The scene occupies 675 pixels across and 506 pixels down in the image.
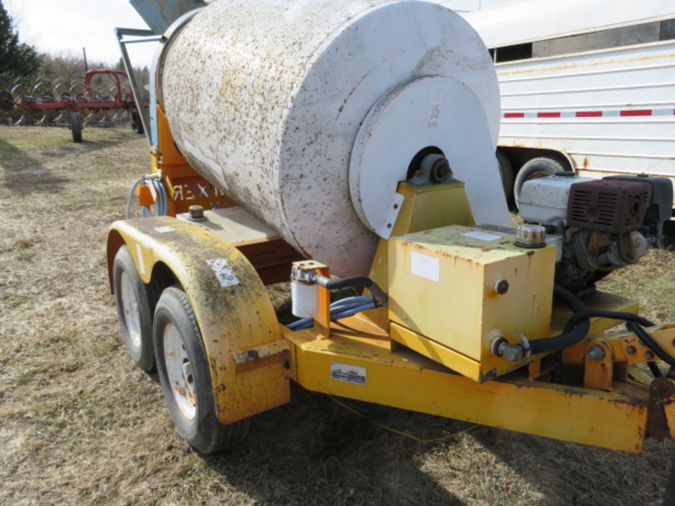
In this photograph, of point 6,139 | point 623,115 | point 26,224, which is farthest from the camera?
point 6,139

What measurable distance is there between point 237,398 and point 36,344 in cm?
231

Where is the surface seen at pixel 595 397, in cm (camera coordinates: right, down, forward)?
(88, 50, 197)

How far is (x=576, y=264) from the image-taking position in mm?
2471

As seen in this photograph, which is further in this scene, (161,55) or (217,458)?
(161,55)

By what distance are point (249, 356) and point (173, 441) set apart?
92cm

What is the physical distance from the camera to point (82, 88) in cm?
2816

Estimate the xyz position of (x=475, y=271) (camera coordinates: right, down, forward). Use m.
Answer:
(0.44, 0.06, 1.83)

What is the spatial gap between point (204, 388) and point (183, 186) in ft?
6.72

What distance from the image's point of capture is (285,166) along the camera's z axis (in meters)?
2.38

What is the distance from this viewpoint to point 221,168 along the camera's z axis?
3115mm

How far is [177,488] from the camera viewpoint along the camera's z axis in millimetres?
2584

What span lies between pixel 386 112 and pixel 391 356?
3.34 feet

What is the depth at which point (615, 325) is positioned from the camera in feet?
8.46

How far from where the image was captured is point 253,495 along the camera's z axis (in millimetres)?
2539

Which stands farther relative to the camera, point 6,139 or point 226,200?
point 6,139

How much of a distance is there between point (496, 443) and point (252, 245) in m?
1.65

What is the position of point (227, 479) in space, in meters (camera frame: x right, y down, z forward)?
(-0.51, 1.04, 2.63)

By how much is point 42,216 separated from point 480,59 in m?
6.74

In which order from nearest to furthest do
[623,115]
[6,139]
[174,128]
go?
[174,128] < [623,115] < [6,139]

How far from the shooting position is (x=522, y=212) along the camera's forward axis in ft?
8.55

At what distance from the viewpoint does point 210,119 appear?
9.89 ft

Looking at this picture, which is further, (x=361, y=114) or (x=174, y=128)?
(x=174, y=128)
